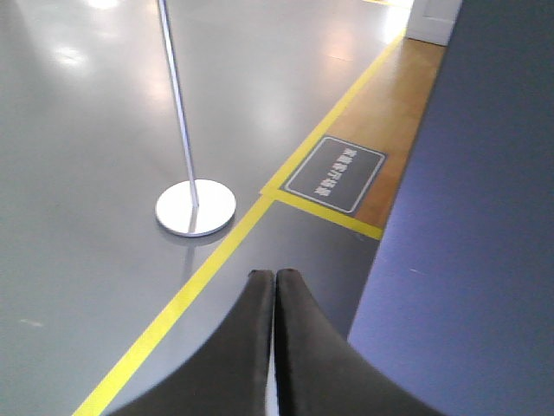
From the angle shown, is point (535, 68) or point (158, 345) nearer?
point (535, 68)

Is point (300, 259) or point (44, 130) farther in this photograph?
point (44, 130)

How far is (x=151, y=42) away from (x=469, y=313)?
2556mm

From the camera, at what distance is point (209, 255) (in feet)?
4.61

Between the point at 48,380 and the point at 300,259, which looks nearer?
the point at 48,380

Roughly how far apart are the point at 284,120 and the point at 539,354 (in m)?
1.56

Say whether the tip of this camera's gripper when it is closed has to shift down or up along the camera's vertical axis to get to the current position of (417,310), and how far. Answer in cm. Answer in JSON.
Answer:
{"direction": "down", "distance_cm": 16.8}

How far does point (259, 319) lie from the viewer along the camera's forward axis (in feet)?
0.29

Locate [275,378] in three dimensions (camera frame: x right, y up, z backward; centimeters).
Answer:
(0.0, -4.6, -10.6)

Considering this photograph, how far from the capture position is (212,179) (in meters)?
1.70

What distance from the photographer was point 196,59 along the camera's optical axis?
8.356ft

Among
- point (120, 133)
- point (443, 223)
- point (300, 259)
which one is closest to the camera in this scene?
point (443, 223)

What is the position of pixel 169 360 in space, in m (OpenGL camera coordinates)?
(-0.280, -0.441, -1.130)

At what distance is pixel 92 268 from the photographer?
4.437 feet

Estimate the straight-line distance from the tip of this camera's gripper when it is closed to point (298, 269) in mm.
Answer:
1272

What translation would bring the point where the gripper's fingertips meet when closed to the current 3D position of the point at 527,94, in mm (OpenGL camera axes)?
(265, 133, -338)

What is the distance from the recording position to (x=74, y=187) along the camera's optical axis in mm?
1639

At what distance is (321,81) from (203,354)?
241.1 cm

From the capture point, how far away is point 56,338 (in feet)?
3.83

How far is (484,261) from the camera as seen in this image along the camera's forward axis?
1.980 feet

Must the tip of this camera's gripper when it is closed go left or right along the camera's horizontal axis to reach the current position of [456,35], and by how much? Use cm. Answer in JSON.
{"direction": "right", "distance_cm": 19.5}

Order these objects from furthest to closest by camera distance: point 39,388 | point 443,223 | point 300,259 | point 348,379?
point 300,259
point 39,388
point 443,223
point 348,379

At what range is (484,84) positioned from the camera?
1.547 ft

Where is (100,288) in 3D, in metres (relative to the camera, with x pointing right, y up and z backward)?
(-0.527, -0.288, -1.297)

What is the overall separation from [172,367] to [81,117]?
1366mm

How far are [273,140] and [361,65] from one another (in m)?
0.97

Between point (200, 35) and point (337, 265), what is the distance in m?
2.04
